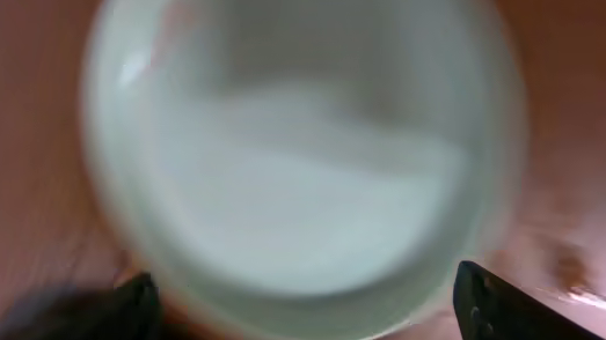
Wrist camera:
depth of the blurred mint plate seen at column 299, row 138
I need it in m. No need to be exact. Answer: 0.17
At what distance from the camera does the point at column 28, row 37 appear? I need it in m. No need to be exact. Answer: 0.23
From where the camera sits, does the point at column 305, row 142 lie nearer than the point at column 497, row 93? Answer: No.
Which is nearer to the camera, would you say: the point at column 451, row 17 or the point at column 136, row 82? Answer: point at column 451, row 17
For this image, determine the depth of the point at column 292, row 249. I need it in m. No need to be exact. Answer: 0.19
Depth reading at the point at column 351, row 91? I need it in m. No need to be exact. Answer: 0.16
